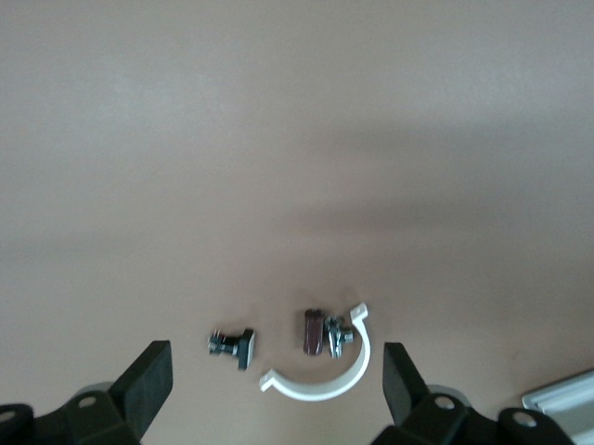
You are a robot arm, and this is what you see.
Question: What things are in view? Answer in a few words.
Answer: White curved piece, small metal fittings, dark reddish-brown piece, black gripper fingers, pale tray-like edge.

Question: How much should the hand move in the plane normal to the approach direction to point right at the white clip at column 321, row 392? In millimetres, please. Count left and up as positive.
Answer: (-43, -225)

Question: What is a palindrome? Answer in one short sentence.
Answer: A palindrome is a word or phrase that reads the same forwards and backwards.

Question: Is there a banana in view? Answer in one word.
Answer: No

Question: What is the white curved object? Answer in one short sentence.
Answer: It looks like a C-shaped plastic clip or hook.

